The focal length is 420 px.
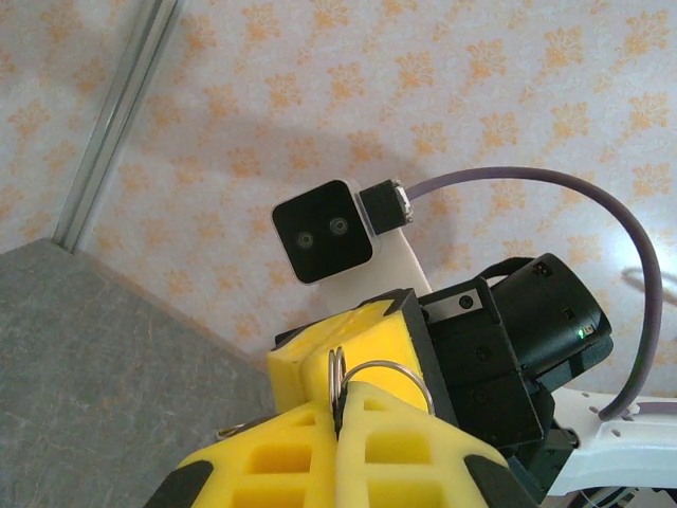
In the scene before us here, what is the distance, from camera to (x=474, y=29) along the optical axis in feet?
1.79

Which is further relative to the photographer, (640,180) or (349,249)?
(640,180)

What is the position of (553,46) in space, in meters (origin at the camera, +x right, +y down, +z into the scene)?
(0.288, -0.273, 0.539)

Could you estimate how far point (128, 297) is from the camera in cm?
67.8

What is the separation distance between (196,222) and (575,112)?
23.25 inches

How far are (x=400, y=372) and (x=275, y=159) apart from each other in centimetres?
56.3

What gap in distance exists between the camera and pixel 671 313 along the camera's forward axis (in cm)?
63.9

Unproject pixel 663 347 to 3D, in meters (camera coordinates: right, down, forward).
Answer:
(0.528, 0.148, 0.659)

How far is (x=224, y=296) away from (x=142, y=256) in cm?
16.1

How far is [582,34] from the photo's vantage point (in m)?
0.53

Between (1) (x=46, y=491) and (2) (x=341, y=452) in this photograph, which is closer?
(2) (x=341, y=452)

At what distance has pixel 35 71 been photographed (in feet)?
1.55

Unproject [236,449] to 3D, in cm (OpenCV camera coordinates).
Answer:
(-1.6, 3.1, 6.7)

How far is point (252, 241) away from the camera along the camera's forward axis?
27.15 inches

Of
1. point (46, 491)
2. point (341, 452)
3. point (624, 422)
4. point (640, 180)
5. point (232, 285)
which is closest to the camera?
point (341, 452)

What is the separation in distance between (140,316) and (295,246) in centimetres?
54.9

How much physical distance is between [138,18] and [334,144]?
0.32m

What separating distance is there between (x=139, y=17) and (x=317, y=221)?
54.8 centimetres

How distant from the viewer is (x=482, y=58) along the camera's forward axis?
55.6 centimetres

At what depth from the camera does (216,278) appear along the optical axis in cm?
72.1

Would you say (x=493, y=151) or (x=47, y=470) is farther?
(x=493, y=151)

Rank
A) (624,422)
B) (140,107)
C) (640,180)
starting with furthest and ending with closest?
(140,107)
(640,180)
(624,422)

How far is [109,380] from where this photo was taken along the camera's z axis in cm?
53.8
